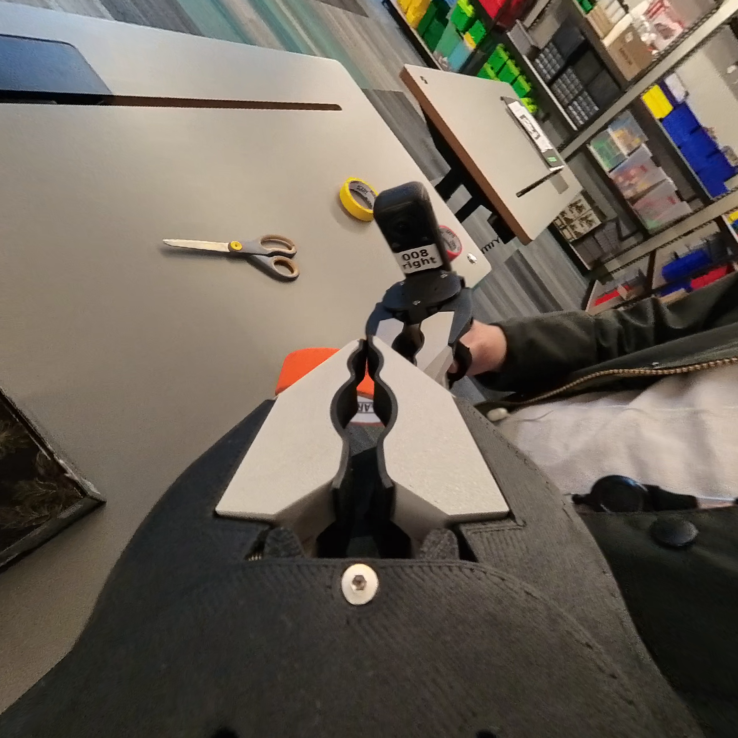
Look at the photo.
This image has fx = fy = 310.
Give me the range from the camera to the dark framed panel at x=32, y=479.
0.22 metres
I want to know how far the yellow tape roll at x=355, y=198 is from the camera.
0.71 metres
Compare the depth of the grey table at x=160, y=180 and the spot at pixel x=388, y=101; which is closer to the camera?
The grey table at x=160, y=180
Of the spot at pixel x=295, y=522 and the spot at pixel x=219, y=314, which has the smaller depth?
The spot at pixel x=295, y=522
